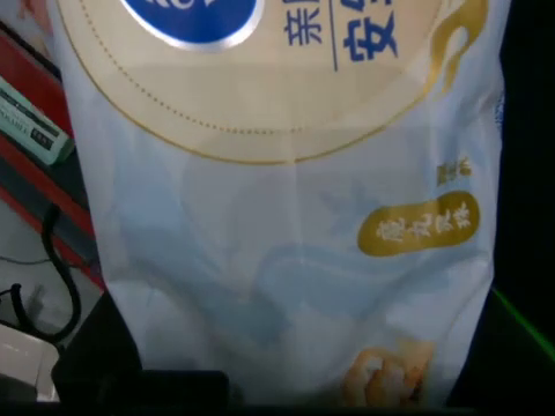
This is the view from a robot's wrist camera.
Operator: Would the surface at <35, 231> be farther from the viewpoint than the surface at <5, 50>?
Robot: Yep
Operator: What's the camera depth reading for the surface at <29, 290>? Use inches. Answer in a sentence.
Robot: It's 40.9 in away.
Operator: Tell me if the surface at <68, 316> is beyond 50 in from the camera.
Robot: Nope
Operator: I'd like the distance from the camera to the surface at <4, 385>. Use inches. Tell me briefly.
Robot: 31.1 in.
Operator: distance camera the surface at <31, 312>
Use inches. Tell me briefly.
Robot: Approximately 40.3 in.
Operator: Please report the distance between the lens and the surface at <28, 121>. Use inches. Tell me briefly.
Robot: Roughly 26.2 in.
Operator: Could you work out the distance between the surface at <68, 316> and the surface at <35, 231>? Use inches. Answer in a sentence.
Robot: It's about 10.8 in.
